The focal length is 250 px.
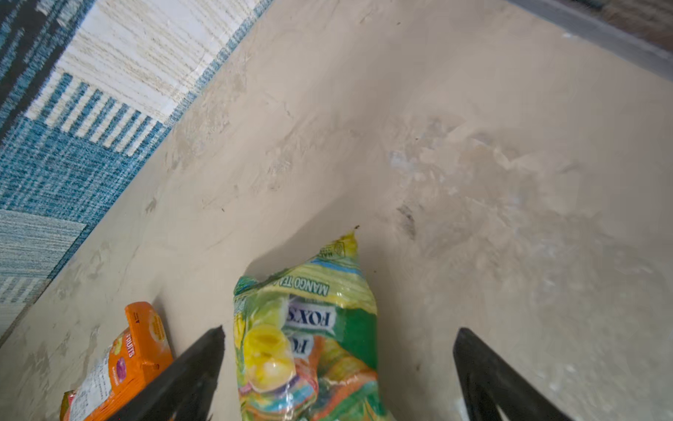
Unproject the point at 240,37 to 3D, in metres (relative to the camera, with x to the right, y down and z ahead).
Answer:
(-0.129, -0.218, 0.331)

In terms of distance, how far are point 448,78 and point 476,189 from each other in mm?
79

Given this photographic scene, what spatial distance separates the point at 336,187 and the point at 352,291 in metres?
0.084

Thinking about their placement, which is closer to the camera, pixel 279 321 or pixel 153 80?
pixel 279 321

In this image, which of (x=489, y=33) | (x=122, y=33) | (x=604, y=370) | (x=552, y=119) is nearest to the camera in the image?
(x=604, y=370)

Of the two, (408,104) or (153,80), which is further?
(153,80)

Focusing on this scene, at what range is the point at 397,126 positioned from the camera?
0.186 meters

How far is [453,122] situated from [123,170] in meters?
0.452

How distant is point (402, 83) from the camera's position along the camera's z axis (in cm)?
19.1

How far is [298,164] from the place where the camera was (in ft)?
0.723

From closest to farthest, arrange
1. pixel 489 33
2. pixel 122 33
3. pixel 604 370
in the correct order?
pixel 604 370 < pixel 489 33 < pixel 122 33

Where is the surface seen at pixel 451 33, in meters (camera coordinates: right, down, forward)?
(0.086, -0.123, 0.181)

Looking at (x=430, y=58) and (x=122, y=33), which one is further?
(x=122, y=33)

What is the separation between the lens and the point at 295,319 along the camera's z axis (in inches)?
5.33

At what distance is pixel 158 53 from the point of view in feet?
0.989

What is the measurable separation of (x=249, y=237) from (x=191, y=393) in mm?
158

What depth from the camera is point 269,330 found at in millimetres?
141

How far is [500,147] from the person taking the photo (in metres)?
0.152

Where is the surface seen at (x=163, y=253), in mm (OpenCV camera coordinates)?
(-193, 45, 282)

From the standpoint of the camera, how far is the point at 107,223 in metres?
0.355

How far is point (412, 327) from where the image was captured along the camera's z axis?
0.507 feet

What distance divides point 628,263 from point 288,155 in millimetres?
226

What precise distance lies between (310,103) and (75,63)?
27.3 cm
